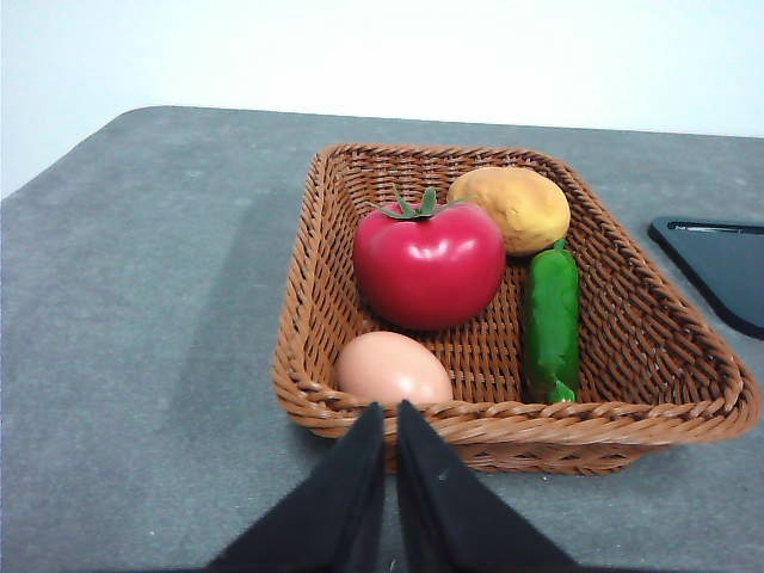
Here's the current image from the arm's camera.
> Which way should I push the green vegetable at pixel (550,345) to get it closer to the tomato at pixel (427,265): right or left, from the camera's view?
left
> Where should a highlight box go to cover the basket at pixel (664,382), left or right?
right
> If the arm is centered on the green vegetable at pixel (550,345) and needs to be centered on the tomato at pixel (427,265), does it move left or right in the camera view?
left
> Which side should I shove the basket at pixel (664,382) from, right or left, so it slides out of the frame across the closer side edge?
left
